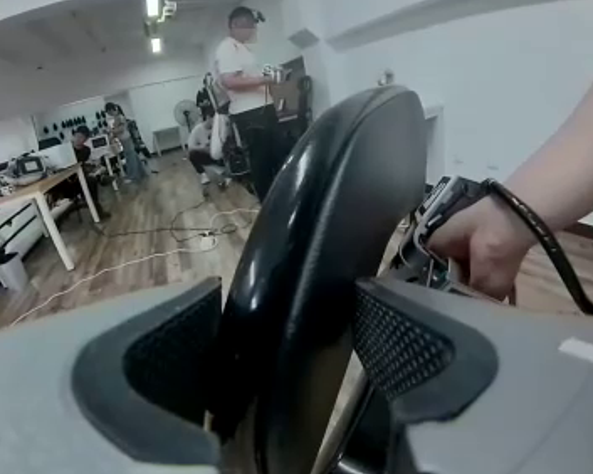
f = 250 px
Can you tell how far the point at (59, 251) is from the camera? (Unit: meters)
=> 1.75 meters
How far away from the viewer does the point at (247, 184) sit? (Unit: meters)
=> 3.19 meters
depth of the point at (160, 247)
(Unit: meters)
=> 2.08 meters
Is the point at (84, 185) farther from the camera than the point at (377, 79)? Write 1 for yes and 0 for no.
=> 1
